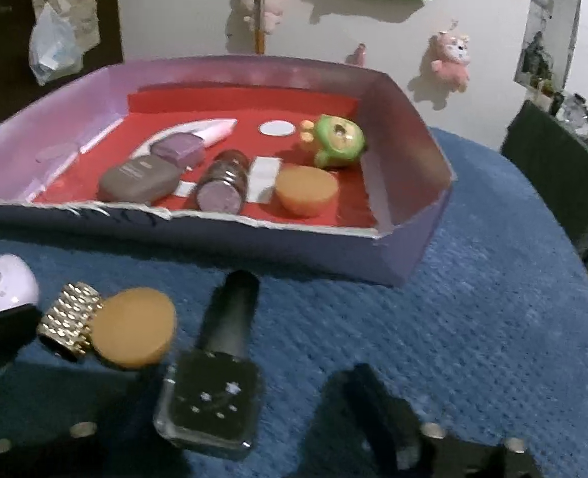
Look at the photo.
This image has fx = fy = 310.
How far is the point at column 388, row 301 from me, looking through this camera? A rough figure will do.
150 millimeters
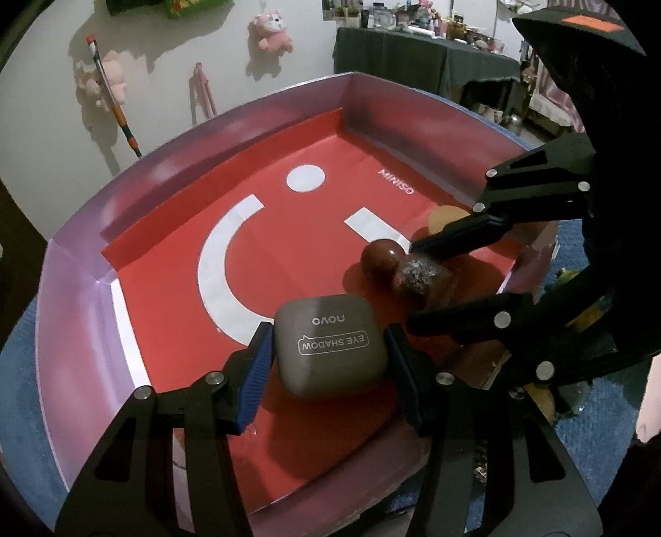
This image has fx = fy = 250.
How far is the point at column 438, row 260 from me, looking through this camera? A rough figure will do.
135 millimeters
